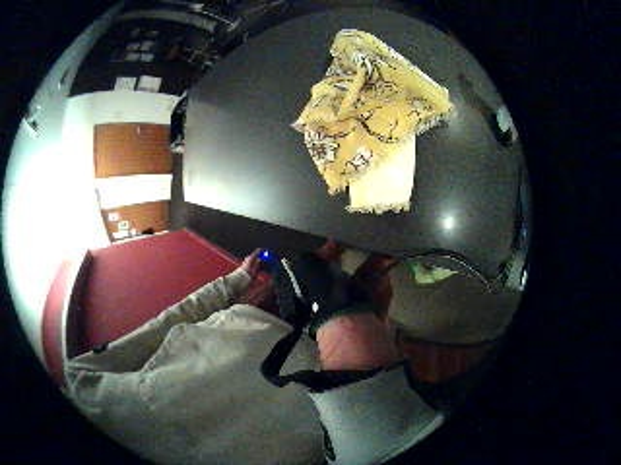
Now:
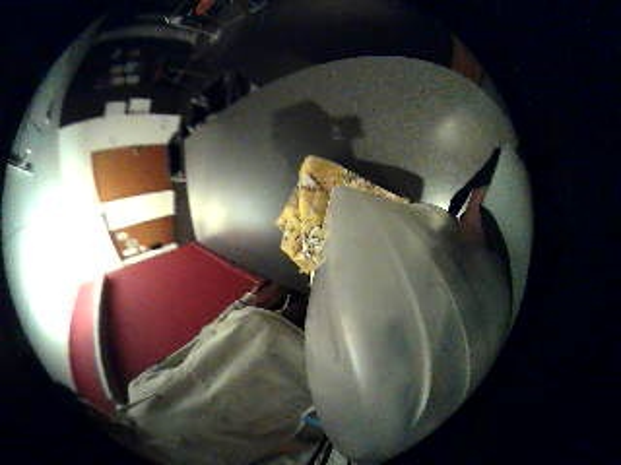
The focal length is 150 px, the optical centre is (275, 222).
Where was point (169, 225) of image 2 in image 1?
[163, 211]
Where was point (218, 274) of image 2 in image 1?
[207, 260]
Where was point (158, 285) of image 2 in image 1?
[140, 267]
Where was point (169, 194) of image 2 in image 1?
[166, 177]
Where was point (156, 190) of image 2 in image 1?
[153, 172]
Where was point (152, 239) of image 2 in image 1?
[144, 223]
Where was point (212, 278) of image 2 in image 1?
[200, 264]
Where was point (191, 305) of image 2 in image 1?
[172, 290]
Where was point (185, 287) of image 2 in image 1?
[169, 271]
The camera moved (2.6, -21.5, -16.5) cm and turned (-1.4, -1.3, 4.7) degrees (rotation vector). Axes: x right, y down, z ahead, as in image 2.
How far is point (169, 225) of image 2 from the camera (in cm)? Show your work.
In image 1: (163, 211)
Lens distortion: too large to triangulate
Depth ≈ 334.6 cm
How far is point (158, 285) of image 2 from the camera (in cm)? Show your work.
In image 1: (140, 267)
Lens distortion: too large to triangulate
Depth ≈ 159.4 cm
